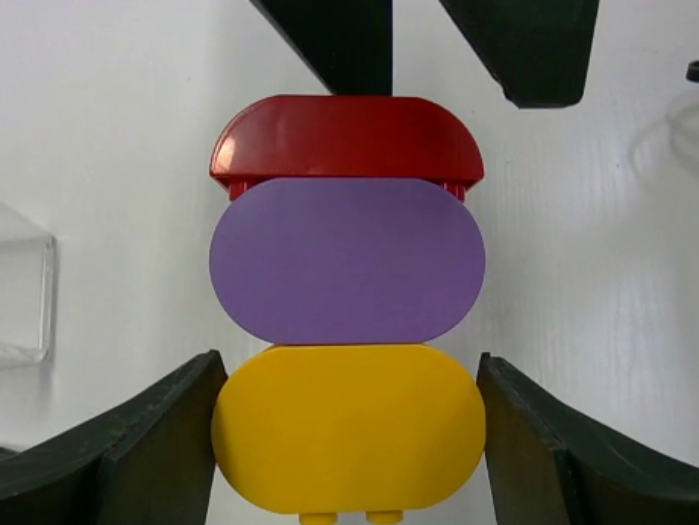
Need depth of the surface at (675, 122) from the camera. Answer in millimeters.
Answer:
Around 323 mm
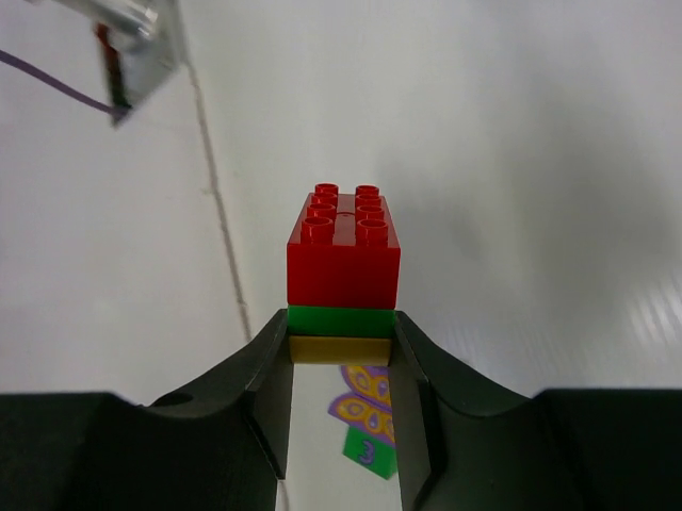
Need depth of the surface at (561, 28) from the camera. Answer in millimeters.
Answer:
Around 213 mm
